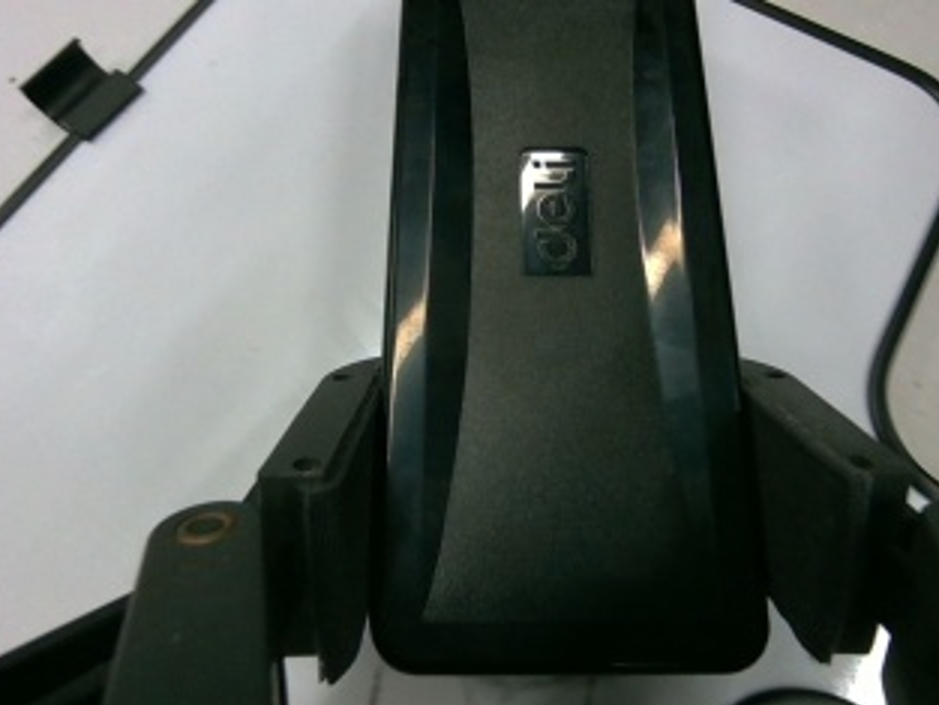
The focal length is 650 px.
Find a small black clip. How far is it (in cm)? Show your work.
Location: (79, 94)
Edge pixels: (52, 117), (101, 68)
Apparent span = √((101 - 52)² + (117 - 68)²) = 69 px
Actual span ≈ 1.5 cm
Distance from the camera = focal length × actual span / apparent span = 650 × 1.5 / 69 = 14.1 cm
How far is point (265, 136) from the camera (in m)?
0.136
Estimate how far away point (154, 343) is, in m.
0.122
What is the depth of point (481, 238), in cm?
8.7
